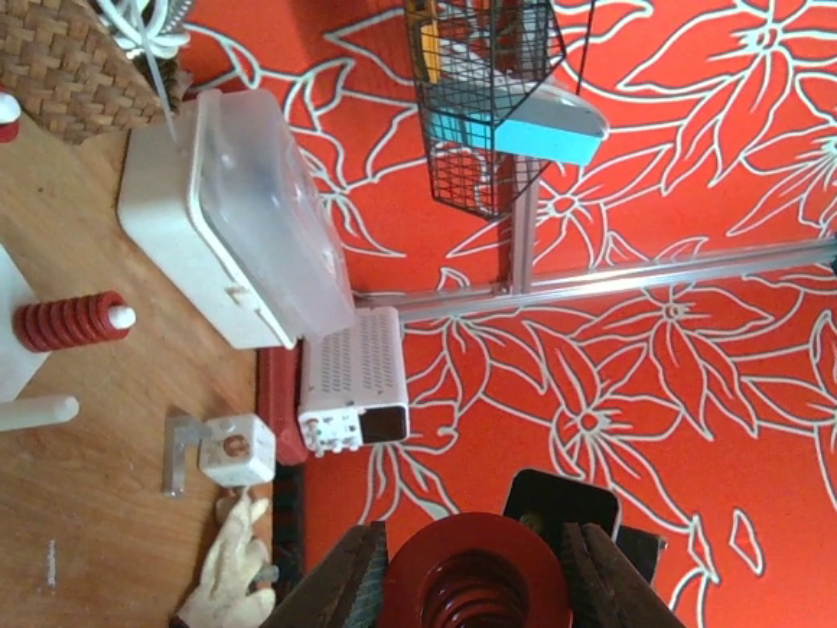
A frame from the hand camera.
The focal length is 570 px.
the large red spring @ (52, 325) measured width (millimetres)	27
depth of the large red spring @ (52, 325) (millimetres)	321
